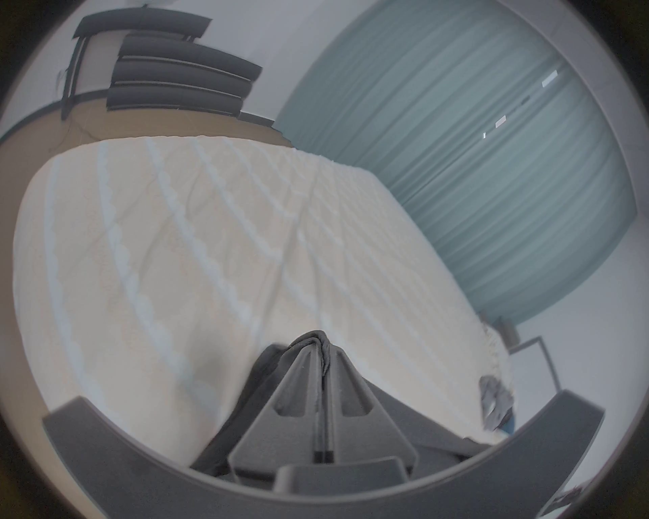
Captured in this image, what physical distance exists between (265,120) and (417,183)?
1999 millimetres

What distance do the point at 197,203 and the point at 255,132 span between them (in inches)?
82.30

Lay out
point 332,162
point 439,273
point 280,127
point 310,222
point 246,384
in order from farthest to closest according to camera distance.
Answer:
1. point 280,127
2. point 439,273
3. point 332,162
4. point 310,222
5. point 246,384

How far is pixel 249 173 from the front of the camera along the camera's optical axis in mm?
284

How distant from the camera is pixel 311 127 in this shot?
1.633m

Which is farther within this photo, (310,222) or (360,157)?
(360,157)

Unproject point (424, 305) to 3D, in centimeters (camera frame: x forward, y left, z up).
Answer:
(45.0, -28.6, -13.1)

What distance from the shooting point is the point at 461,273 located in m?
1.282

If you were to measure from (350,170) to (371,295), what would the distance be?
0.690 meters

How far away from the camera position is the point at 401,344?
29.0cm

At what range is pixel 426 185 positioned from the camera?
1.225 m

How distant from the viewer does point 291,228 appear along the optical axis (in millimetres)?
274

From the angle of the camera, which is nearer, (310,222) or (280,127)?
(310,222)

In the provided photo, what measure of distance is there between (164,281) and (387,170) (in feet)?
5.291

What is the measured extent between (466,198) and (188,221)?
163.1 centimetres

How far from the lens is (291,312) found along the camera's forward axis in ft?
0.644

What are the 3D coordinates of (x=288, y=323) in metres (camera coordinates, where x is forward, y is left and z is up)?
(0.186, 0.039, -0.071)

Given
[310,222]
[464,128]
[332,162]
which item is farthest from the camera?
[464,128]

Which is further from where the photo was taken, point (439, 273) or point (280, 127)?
point (280, 127)

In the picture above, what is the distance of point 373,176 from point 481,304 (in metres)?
1.529

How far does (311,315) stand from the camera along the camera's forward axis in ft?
0.691

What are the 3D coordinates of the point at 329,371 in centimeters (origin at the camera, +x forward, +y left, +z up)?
(6.9, -0.2, -4.9)

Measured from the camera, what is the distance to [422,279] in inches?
21.98
